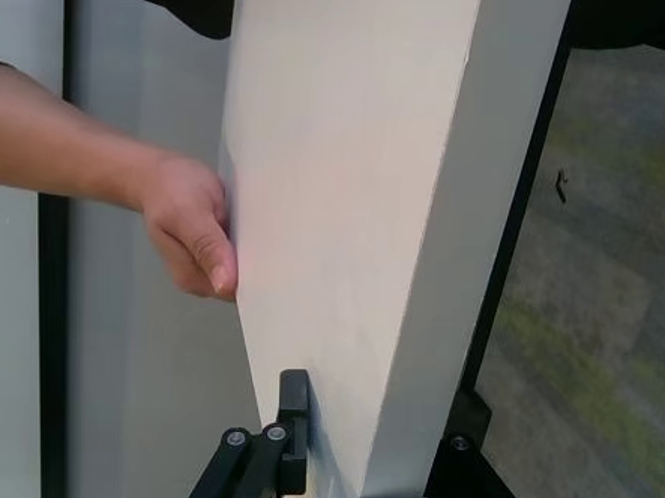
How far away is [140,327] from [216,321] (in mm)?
164

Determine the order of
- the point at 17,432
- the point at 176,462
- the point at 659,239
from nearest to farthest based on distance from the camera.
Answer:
the point at 659,239 → the point at 17,432 → the point at 176,462

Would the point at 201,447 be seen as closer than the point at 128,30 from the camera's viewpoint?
No

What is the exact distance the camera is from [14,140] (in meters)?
0.43

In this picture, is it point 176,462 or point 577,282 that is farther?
point 176,462

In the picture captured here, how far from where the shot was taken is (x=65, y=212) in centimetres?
109.8

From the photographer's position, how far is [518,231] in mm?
1233

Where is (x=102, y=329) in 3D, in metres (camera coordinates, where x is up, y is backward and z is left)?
(-0.167, -1.211, 0.479)

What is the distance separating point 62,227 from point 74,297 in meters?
0.15

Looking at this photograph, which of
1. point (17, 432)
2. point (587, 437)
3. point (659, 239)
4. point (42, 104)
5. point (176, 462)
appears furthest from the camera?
point (176, 462)

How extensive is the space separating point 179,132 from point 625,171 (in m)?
0.80

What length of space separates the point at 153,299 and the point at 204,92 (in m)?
0.44

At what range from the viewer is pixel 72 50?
1.01 metres

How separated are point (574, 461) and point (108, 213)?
990 millimetres

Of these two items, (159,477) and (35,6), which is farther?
(159,477)

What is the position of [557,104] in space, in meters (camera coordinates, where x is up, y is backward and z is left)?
(0.278, -1.138, -0.431)

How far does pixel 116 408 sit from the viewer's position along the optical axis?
128.7cm

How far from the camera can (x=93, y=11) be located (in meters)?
1.00

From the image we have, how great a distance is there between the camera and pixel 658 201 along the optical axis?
0.93 m

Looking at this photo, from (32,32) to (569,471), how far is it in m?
1.23

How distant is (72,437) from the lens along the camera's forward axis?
4.184ft

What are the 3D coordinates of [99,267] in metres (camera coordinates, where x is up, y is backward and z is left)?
(-0.037, -1.164, 0.467)

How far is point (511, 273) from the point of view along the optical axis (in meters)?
1.26
